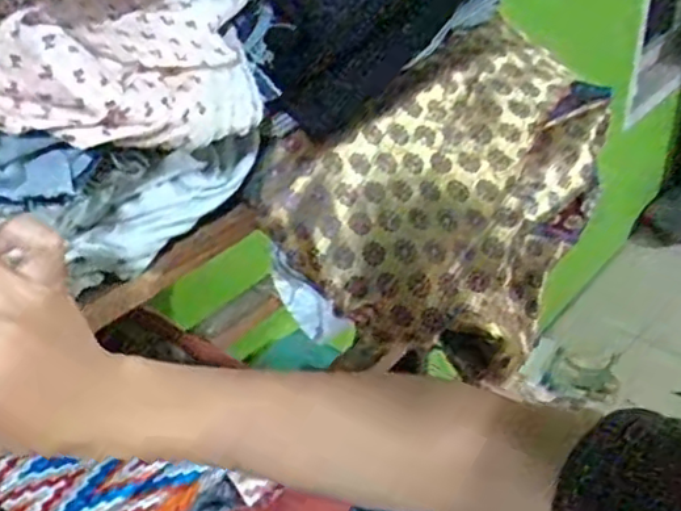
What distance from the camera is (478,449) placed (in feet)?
1.283

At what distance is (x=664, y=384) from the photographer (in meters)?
1.778

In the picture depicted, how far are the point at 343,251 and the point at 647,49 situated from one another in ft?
5.288

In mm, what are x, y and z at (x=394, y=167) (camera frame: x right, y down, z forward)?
(36, -59, 540)

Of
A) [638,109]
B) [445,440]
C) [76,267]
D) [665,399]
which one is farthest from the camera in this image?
[638,109]

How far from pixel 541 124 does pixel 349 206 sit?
0.517 feet

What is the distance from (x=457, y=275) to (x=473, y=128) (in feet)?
0.368

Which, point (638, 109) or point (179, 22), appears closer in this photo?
point (179, 22)

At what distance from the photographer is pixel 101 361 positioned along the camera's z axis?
13.81 inches

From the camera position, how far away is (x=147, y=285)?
0.513 metres

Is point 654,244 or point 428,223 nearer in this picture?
point 428,223

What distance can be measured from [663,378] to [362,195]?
1478 mm

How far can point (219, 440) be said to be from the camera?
0.378 m

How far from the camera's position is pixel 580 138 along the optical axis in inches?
23.07

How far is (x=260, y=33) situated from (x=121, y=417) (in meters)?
0.249

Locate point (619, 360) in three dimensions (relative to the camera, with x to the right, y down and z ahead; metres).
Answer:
(0.621, 0.233, 1.771)

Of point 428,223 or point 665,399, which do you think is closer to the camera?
point 428,223

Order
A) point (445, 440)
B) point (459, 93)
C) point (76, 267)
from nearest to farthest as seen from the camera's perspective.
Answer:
point (445, 440), point (76, 267), point (459, 93)

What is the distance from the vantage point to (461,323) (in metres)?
0.523

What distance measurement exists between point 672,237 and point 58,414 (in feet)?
7.056

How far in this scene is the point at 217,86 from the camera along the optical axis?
43.2 centimetres

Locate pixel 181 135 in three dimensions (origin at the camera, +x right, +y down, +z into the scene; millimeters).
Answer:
(-80, -60, 408)

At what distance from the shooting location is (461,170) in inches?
21.48
